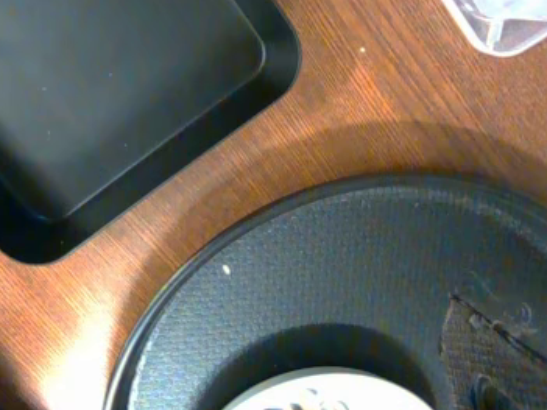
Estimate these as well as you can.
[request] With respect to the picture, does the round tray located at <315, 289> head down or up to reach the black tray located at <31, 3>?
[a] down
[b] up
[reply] b
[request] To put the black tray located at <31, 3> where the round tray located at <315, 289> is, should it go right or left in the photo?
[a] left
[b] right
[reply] b
